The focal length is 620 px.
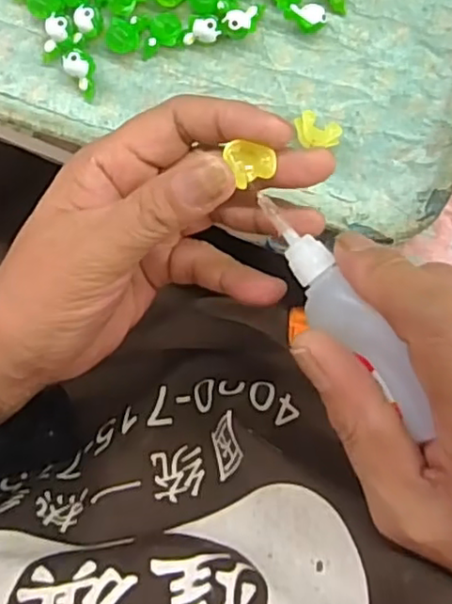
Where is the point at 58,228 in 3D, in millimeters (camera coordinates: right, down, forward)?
(-64, -31, 240)

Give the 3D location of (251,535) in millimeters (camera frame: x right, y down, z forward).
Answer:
(11, 88, 280)

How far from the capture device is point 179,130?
0.246 m

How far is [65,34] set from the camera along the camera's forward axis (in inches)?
11.45

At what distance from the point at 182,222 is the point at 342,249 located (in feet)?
0.198

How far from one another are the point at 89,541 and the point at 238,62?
232 millimetres

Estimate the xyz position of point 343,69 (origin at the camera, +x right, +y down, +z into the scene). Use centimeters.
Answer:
(6.4, -12.7, 31.0)

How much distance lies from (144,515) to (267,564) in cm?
6.1

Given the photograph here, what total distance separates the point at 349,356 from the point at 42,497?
6.68 inches

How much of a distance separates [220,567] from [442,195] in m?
0.196

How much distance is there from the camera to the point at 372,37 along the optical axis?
1.004ft

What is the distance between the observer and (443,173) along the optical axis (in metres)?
0.314

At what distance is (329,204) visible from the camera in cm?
32.1

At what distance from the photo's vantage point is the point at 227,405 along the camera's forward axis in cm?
32.0

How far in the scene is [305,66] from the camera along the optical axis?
0.310 metres

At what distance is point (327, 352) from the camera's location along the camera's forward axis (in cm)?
22.2

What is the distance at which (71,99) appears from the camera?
31.0 centimetres

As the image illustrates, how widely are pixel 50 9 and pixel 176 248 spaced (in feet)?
0.457
